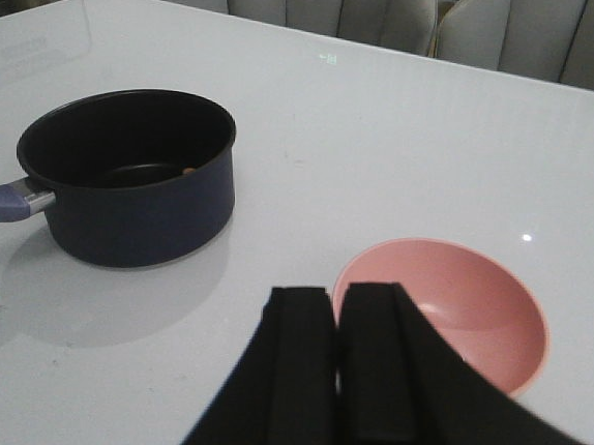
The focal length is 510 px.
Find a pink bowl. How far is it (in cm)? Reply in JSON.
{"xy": [452, 310], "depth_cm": 37.6}
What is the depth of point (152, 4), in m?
1.02
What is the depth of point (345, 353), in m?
0.09
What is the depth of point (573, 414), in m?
0.34
